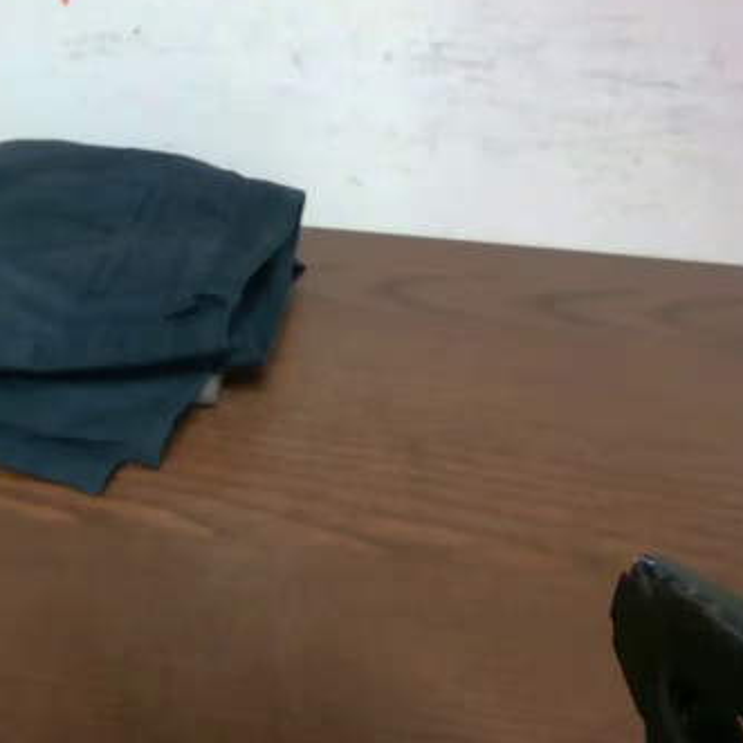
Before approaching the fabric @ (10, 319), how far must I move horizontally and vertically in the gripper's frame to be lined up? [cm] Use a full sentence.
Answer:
To line the gripper up with the fabric @ (10, 319) in its own frame, it should move 13.7 centimetres left and 8.6 centimetres down.
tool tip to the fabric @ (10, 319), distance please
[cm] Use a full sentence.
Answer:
The separation between the fingertips and the fabric @ (10, 319) measures 32.0 centimetres.
